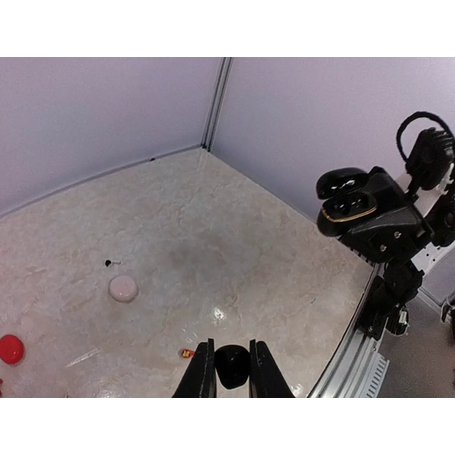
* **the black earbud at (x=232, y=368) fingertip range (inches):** 0.4
